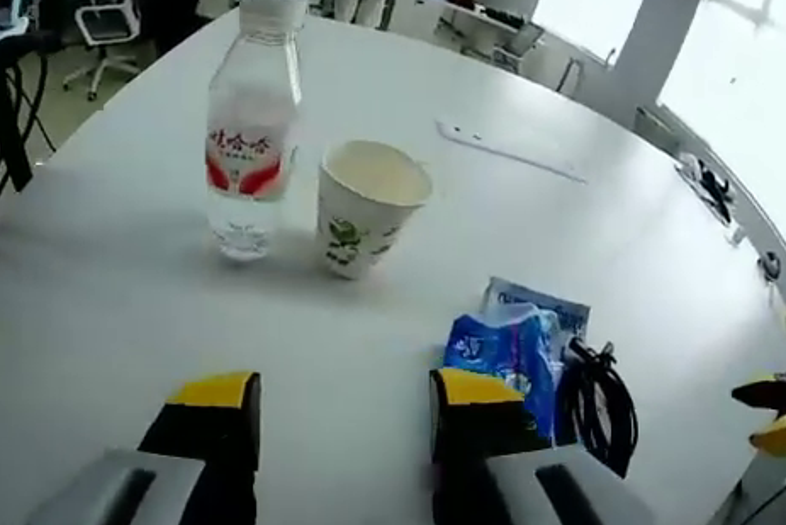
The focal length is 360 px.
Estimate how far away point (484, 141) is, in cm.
49.8
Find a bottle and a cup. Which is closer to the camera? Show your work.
Bottle: at (253, 107), depth: about 17.0 cm
Cup: at (347, 240), depth: about 22.7 cm
Compare the depths: 17.0 < 22.7
Closer: bottle
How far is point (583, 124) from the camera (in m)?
0.803
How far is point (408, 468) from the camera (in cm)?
16.4
